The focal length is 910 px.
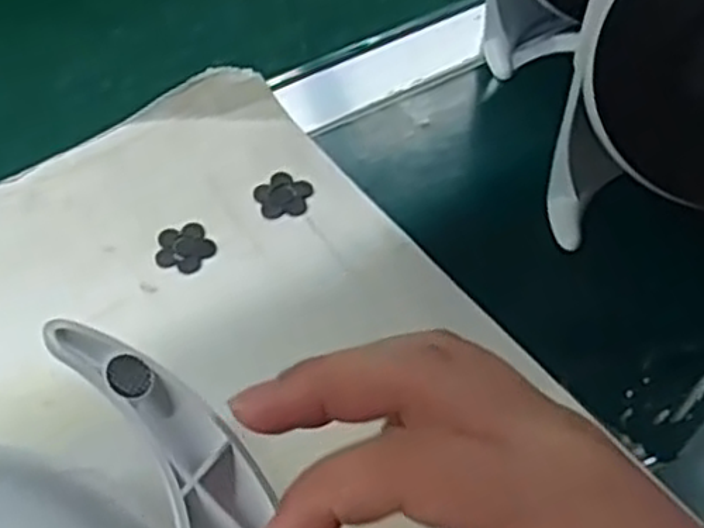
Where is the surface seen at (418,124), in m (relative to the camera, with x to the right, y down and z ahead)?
(0.032, -0.068, 0.447)

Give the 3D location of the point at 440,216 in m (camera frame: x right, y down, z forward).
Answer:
(0.039, -0.021, 0.409)

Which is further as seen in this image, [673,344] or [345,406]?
[673,344]

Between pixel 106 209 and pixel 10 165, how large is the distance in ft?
0.232

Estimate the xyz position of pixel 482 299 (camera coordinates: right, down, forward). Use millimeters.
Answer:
(53, 14, 377)

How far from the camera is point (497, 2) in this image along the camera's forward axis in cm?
46.9

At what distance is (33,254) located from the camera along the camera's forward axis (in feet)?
1.277

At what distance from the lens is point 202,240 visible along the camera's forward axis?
39.8cm

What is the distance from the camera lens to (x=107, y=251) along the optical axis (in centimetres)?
39.2

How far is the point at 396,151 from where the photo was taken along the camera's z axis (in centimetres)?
43.2

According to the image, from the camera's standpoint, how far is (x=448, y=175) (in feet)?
1.403

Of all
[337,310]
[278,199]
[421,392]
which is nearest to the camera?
[421,392]

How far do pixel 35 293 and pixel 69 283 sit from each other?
1.5 centimetres

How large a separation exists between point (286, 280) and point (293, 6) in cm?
20.6

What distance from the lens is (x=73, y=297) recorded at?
0.375m

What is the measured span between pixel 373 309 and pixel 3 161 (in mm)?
208

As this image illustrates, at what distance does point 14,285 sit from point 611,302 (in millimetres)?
249

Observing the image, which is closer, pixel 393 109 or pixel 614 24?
pixel 614 24

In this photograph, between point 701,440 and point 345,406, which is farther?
point 701,440

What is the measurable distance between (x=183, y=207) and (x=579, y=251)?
17.4cm

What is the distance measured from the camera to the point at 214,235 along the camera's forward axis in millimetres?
399

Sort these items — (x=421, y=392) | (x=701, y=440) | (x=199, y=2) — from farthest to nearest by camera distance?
(x=199, y=2)
(x=701, y=440)
(x=421, y=392)

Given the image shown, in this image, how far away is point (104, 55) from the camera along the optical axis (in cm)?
49.4
